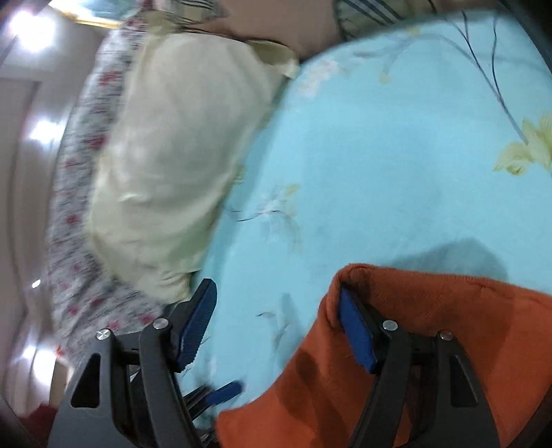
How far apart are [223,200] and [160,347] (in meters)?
0.29

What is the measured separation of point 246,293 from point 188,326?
4.81 inches

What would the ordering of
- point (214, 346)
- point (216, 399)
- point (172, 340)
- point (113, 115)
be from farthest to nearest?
point (113, 115) → point (214, 346) → point (216, 399) → point (172, 340)

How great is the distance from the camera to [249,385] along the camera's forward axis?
0.14 meters

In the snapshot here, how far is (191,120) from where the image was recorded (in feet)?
0.90

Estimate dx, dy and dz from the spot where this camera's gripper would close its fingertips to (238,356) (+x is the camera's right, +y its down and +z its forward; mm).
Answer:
(-35, 85, 42)

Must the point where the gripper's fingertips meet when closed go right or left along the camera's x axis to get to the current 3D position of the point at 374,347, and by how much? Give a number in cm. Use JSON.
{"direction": "right", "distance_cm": 3.4}

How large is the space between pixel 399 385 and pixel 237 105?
351 millimetres

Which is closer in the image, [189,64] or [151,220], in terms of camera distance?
[189,64]

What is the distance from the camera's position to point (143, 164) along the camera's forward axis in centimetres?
27.6

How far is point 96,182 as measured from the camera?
0.915 ft

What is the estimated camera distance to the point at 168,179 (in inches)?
11.94

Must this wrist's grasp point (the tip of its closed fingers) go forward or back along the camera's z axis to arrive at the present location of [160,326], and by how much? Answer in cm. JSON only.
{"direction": "back", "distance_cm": 6.2}

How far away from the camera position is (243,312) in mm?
187

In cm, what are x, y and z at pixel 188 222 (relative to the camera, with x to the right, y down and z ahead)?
(-15.0, -1.0, 35.2)

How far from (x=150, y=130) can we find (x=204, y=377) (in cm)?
35.9

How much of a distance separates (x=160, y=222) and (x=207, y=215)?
0.275 ft

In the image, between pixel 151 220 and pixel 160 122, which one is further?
pixel 151 220

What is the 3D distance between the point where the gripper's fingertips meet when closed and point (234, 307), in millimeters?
96

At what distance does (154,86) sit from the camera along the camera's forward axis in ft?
0.79

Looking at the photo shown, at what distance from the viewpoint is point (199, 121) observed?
0.915ft

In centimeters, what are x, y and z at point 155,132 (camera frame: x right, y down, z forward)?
(-18.1, -14.5, 26.3)

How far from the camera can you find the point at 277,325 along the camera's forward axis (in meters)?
0.14

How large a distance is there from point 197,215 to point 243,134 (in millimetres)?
159

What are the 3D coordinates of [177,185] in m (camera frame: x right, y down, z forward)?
(-0.157, -0.068, 0.316)

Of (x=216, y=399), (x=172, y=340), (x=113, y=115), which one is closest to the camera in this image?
(x=172, y=340)

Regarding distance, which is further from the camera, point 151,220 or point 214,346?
point 151,220
